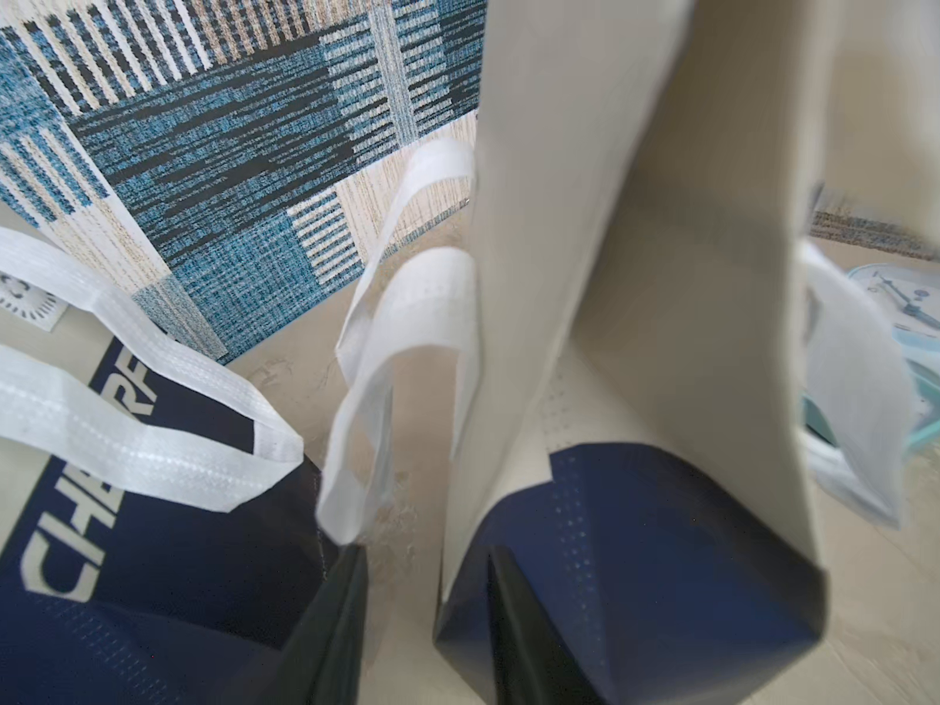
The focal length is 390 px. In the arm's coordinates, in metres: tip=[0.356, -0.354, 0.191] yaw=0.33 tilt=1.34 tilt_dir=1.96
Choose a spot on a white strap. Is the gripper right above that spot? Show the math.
White strap: at (40, 417)
Spot straight below the gripper: below the picture
Error right in the picture ≈ -0.092 m
Error up in the picture ≈ 0.024 m
Picture right, in the arm's axes = (cos(yaw), sin(yaw)) = (cos(0.33), sin(0.33)) = (0.946, 0.324)
Picture up, in the arm's axes = (-sin(yaw), cos(yaw)) = (-0.324, 0.946)
Move = error right × picture right + error up × picture up = -0.092 × (0.946, 0.324) + 0.024 × (-0.324, 0.946) = (-0.095, -0.007) m
New position = tip + move = (0.356, -0.354) + (-0.095, -0.007) = (0.261, -0.361) m
Length of the move = √((-0.095)² + (-0.007)²) = 0.095 m
Lined up (within 0.02 m)? 0.095 ≥ 0.02, so no
